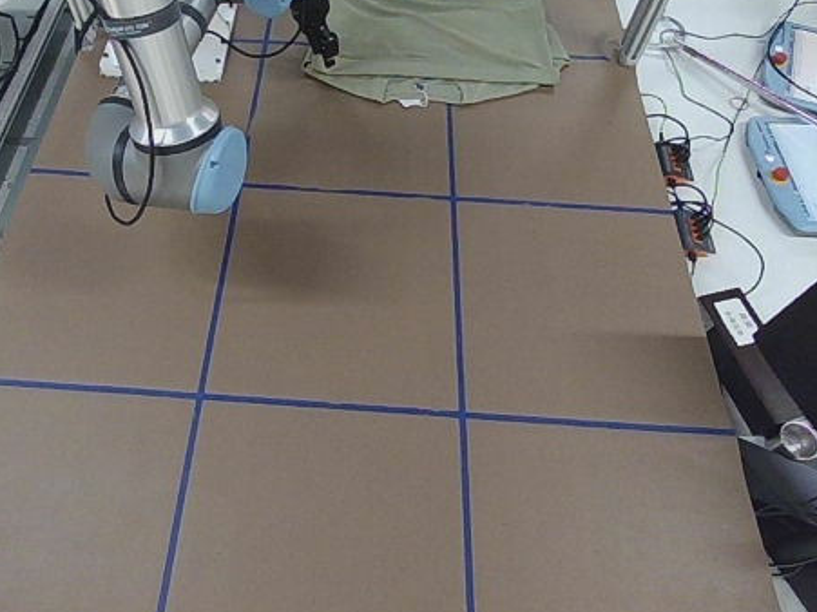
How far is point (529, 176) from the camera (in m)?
1.267
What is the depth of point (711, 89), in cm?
154.1
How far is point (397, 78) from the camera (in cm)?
139.9
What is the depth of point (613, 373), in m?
1.043
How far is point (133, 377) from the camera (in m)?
1.035
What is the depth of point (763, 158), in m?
1.385
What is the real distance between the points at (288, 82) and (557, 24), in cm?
63.1
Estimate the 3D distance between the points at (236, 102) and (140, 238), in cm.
35.7
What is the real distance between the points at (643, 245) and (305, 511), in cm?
73.2
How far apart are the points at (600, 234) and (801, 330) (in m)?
0.336
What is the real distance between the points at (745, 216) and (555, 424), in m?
0.678
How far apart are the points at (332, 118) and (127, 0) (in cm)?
67.4
